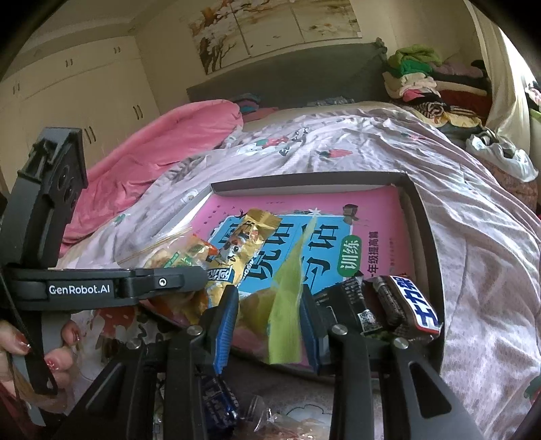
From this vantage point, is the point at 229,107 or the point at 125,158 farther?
the point at 229,107

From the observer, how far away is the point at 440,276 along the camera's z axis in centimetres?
9.9

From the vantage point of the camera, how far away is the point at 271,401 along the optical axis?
10.3 centimetres

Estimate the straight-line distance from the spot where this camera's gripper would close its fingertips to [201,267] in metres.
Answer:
0.058

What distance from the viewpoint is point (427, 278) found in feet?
0.391

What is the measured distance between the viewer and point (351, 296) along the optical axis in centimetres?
11.7

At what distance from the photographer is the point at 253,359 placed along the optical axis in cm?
12.6

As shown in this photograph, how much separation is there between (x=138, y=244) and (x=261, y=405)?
0.313m

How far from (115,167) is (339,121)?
32.58 inches

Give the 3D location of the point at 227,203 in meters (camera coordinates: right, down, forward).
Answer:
(-0.065, -0.052, 0.318)

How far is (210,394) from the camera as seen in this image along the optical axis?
0.101 meters

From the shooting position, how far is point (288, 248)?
205mm

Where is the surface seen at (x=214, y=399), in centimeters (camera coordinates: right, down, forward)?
(-3.4, 10.2, 9.7)

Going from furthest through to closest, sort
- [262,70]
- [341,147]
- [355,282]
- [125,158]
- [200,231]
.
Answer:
[262,70], [125,158], [341,147], [200,231], [355,282]

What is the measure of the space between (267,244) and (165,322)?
0.422ft

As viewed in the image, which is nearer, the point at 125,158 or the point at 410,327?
the point at 410,327

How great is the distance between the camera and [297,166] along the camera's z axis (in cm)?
39.2

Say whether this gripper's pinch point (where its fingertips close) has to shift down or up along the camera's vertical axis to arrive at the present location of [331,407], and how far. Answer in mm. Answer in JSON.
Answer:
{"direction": "down", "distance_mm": 67}

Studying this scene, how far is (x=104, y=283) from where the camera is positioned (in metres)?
0.073

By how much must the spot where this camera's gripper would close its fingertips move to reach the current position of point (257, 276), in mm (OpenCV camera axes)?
(-11, 0, 58)

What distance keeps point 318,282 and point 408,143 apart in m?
0.438

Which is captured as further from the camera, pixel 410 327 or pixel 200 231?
pixel 200 231

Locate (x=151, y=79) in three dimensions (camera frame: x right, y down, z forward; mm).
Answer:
(-1636, -2208, 1924)

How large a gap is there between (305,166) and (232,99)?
1.966 m

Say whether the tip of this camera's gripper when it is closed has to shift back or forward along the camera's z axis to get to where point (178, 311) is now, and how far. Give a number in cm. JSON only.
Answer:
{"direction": "forward", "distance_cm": 2.5}

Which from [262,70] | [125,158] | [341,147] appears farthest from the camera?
[262,70]

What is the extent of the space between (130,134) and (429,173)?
288.5cm
